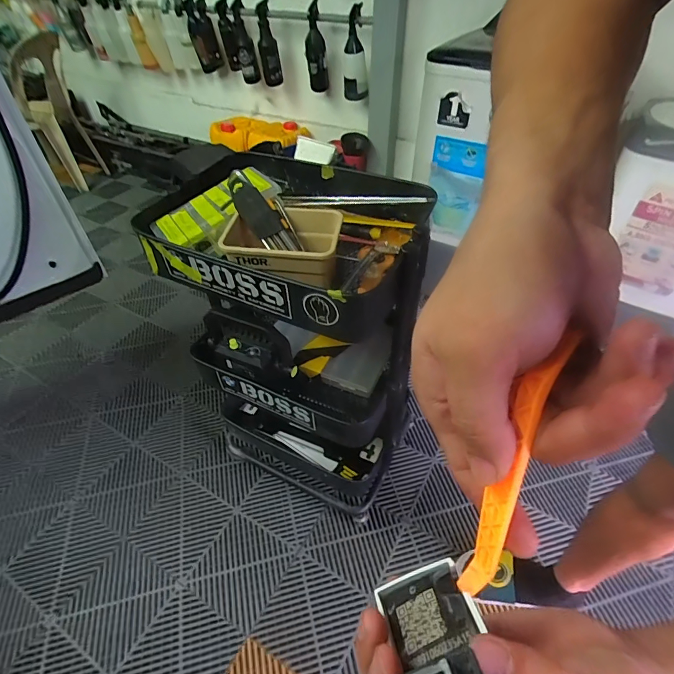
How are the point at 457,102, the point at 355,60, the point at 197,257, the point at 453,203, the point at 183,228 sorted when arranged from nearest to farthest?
the point at 197,257, the point at 183,228, the point at 457,102, the point at 453,203, the point at 355,60

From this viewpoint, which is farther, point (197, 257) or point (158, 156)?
point (158, 156)

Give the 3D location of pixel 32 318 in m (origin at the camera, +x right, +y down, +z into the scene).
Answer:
(-1.095, -0.068, 1.455)

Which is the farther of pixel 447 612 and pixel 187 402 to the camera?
pixel 187 402

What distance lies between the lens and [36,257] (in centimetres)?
111.0

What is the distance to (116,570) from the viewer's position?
0.940 metres

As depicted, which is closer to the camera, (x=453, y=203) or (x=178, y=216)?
(x=178, y=216)

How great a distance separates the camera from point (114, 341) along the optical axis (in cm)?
144.7

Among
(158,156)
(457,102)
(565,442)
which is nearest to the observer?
(565,442)

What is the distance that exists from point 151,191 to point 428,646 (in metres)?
2.648

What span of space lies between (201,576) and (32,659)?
1.129 ft

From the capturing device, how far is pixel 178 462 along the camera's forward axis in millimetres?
1125

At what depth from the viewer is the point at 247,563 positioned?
3.127 feet

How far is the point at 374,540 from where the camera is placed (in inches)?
39.21

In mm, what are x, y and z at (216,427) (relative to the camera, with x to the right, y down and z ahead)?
(-353, 265, 1188)

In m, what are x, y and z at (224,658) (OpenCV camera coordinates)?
(-0.230, 0.661, 0.832)

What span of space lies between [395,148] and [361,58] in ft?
1.183

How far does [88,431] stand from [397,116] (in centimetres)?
150.7

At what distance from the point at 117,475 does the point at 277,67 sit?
58.92 inches

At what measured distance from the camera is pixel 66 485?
1.077 m

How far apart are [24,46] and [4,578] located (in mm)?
2405

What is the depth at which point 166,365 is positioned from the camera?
138.9 centimetres

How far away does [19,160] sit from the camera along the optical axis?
919 mm
